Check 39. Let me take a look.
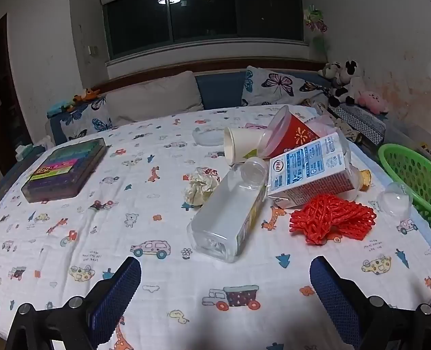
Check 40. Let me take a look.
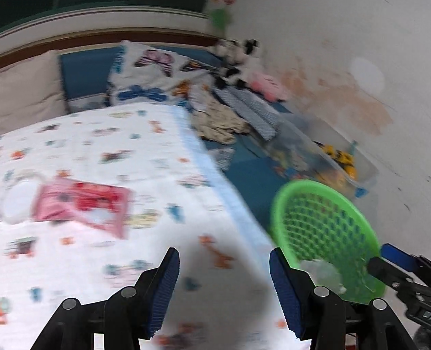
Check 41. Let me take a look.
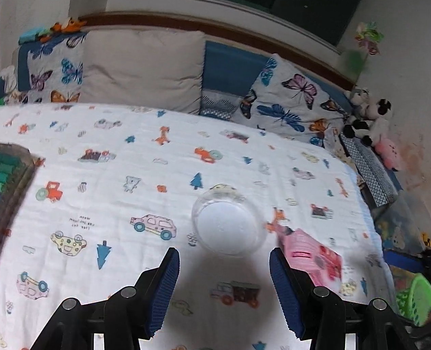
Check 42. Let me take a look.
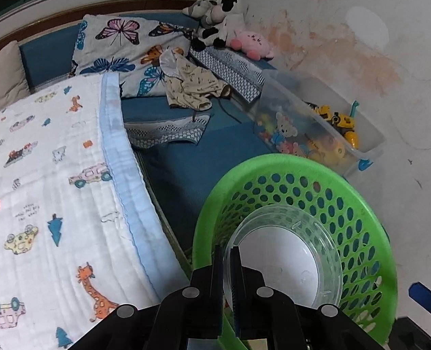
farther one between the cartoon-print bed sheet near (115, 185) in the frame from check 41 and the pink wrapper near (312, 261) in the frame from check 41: cartoon-print bed sheet
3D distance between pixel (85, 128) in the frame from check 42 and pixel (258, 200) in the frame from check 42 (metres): 0.256
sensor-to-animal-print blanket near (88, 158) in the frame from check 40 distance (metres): 0.303
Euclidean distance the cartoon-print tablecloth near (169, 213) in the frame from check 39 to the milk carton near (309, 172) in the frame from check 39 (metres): 0.196
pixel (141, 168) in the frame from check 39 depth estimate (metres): 0.413
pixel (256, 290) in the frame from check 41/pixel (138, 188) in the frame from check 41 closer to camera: pixel (256, 290) in the frame from check 41
